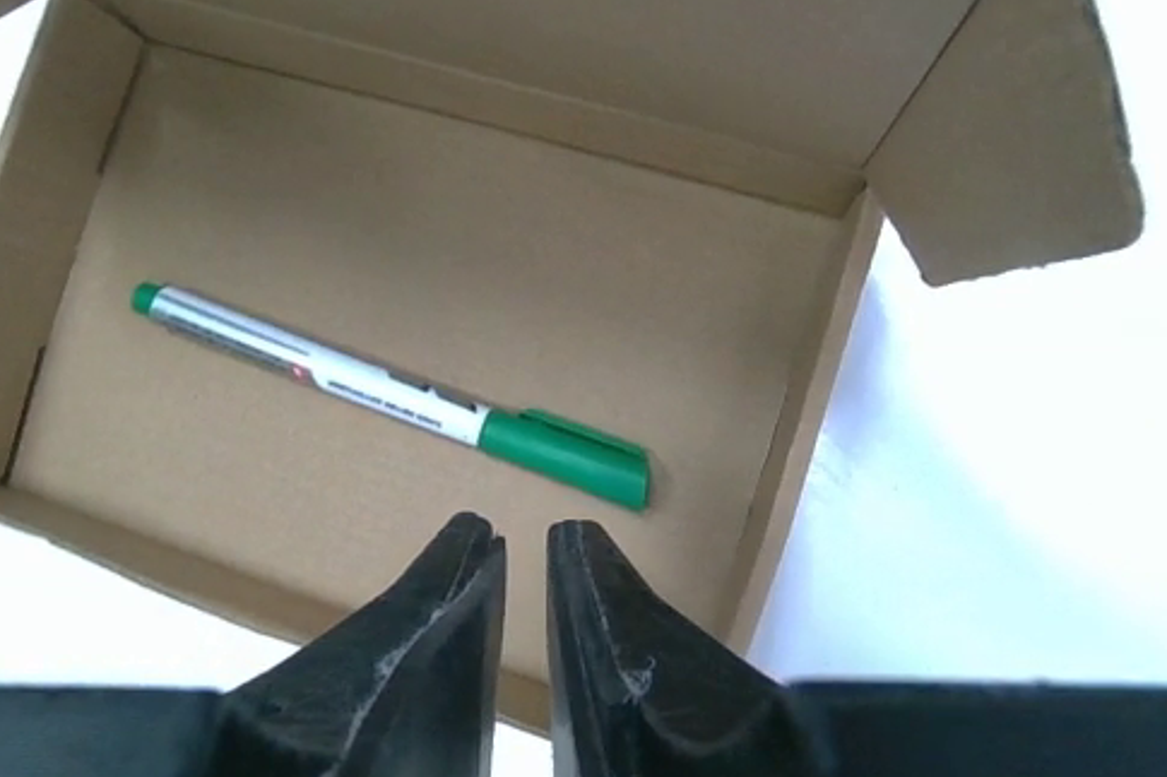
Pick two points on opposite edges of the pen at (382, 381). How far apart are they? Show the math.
True size ≈ 14.0 cm
Opposite edges: (137, 288), (648, 482)
Size in the image = √((648 - 137)² + (482 - 288)²) = 547 px
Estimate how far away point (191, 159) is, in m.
0.25
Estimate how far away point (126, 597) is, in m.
0.25
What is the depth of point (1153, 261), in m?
0.21
